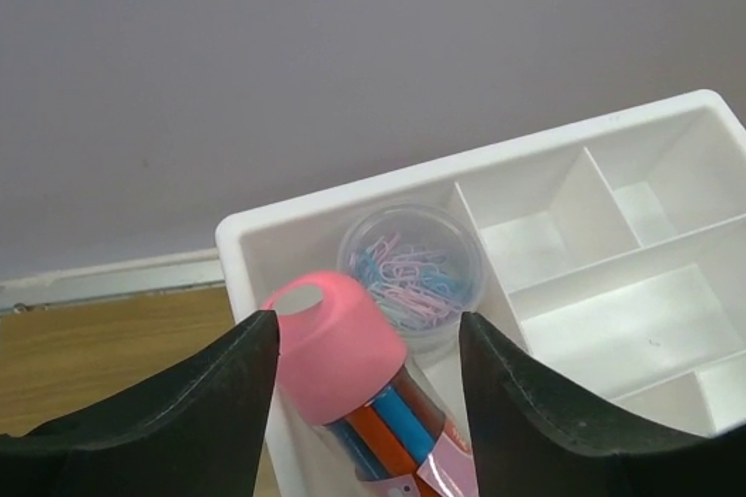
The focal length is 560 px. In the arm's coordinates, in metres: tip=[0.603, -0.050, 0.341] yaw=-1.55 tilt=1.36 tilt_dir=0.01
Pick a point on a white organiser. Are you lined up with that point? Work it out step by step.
White organiser: at (660, 272)
Spot straight below the gripper: (366, 355)
Error right in the image ≈ 0.145 m
Error up in the image ≈ 0.066 m
Image right, in the arm's axes = (cos(yaw), sin(yaw)) = (cos(-1.55), sin(-1.55)) = (0.021, -1.000)
Image up, in the arm's axes = (-sin(yaw), cos(yaw)) = (1.000, 0.021)
Move = error right * image right + error up * image up = 0.145 * (0.021, -1.000) + 0.066 * (1.000, 0.021) = (0.069, -0.144) m
New position = tip + move = (0.603, -0.050) + (0.069, -0.144) = (0.672, -0.194) m
Distance to move = sqrt(0.069^2 + (-0.144)^2) = 0.160 m
Lined up (within 0.02 m)? 0.160 >= 0.02, so no
